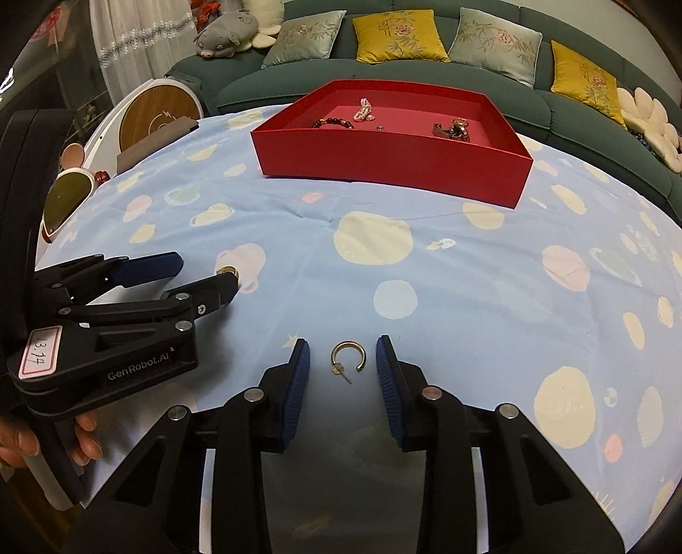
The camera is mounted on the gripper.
Estimate the camera's range to the spot at pixel [351, 347]. No need to be exact. About 128mm.
Which is more close to camera, the spot at pixel [177, 373] or the spot at pixel [153, 207]? The spot at pixel [177, 373].
Is the spot at pixel [445, 415] located more distant from the camera compared to the spot at pixel [377, 471]? Nope.
What's the distance to the spot at pixel [223, 87] from the camera position? No need to be exact. About 953mm.
